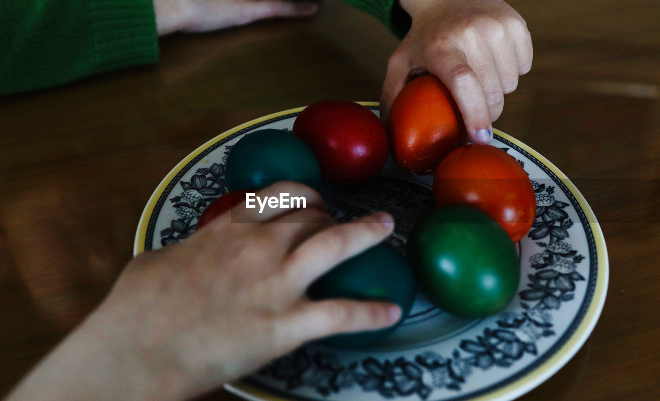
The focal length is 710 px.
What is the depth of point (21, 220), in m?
0.389
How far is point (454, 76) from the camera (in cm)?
39.6
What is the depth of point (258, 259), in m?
0.297
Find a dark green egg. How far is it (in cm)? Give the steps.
Pixel: (464, 261)
Edge pixels: (422, 217), (505, 306)
Span in the image = √((505 − 422)² + (306 − 217)²) = 122 px
Physical span ≈ 5.4 cm
Distance from the camera = focal length × physical span ÷ span in the image = 710 × 5.4 ÷ 122 = 31.4 cm
